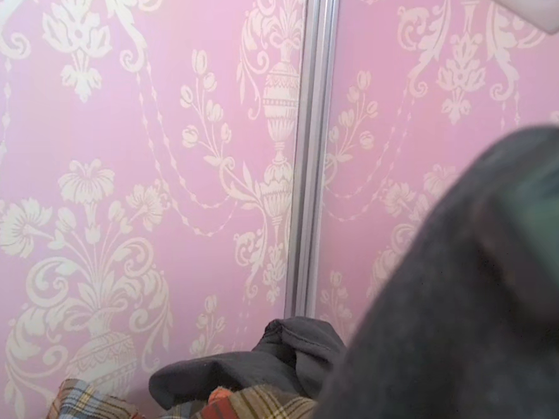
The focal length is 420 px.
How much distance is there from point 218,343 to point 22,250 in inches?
11.19

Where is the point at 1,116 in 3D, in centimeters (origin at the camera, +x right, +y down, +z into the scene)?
(-21.5, -6.6, 35.7)

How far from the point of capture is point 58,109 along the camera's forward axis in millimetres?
387

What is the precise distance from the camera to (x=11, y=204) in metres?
0.37

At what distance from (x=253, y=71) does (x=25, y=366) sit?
1.276 feet

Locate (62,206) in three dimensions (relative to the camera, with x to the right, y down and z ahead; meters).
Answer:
(-0.193, 0.000, 0.401)

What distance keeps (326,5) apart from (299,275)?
367 mm

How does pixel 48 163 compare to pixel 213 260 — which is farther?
pixel 213 260

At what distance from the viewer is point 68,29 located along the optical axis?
1.263 ft

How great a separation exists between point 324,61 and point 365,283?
1.013 ft

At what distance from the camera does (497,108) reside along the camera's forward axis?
49.6 cm

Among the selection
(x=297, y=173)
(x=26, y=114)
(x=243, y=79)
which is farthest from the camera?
(x=297, y=173)

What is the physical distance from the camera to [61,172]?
1.300ft

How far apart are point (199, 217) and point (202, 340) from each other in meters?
0.16

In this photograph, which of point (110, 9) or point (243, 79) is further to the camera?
point (243, 79)

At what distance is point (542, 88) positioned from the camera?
463 millimetres

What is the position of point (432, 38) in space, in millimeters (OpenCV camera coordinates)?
(191, -196, 535)

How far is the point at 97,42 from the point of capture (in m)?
0.40

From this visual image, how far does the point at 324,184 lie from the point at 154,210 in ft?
0.93

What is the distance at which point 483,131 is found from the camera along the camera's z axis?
50.9 cm

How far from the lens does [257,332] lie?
0.65 m

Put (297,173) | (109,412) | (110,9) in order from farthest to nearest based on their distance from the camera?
(297,173) → (110,9) → (109,412)

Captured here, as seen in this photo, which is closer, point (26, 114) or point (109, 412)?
point (109, 412)
